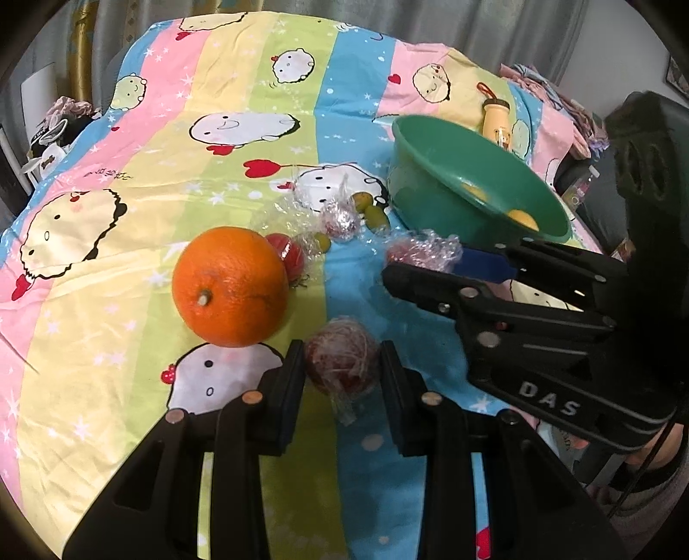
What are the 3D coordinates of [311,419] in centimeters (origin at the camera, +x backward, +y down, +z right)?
(-12.3, 7.2, -1.8)

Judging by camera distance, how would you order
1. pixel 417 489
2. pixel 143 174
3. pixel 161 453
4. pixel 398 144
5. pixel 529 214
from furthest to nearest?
1. pixel 529 214
2. pixel 143 174
3. pixel 398 144
4. pixel 417 489
5. pixel 161 453

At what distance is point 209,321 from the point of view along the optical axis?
111 millimetres

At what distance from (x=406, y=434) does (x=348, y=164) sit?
0.29 m

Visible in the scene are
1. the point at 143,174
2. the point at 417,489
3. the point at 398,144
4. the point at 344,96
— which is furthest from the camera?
the point at 344,96

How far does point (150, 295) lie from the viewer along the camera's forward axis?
0.14m

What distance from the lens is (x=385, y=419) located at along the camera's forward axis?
13.0 cm

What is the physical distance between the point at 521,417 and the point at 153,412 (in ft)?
0.55

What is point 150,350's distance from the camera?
0.404ft

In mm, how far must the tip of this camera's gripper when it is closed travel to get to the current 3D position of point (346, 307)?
45

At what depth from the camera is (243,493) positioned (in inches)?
1.58

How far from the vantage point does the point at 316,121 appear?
1.216 feet

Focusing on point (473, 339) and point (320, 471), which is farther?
point (320, 471)

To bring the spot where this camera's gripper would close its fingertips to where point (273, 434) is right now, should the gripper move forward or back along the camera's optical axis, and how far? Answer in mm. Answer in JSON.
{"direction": "back", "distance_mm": 65}

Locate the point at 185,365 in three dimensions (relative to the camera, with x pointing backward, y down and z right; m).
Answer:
(-0.124, 0.048, -0.091)

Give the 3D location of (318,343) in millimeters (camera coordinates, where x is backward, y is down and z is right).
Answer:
(-105, 25, -11)

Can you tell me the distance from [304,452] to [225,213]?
0.19 metres

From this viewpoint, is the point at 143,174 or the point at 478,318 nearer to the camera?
the point at 478,318

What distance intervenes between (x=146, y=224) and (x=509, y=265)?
0.27 metres

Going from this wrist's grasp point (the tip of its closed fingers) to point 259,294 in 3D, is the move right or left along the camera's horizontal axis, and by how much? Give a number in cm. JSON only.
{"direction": "left", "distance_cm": 3.9}

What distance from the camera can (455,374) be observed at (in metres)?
0.15

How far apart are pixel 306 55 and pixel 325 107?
118mm

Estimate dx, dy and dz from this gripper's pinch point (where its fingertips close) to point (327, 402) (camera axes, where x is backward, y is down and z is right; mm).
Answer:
(-1, 30, -10)

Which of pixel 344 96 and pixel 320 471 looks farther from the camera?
pixel 344 96

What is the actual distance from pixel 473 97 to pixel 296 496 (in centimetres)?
68.7

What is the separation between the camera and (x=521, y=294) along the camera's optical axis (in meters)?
0.21

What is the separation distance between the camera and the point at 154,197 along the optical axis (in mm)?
195
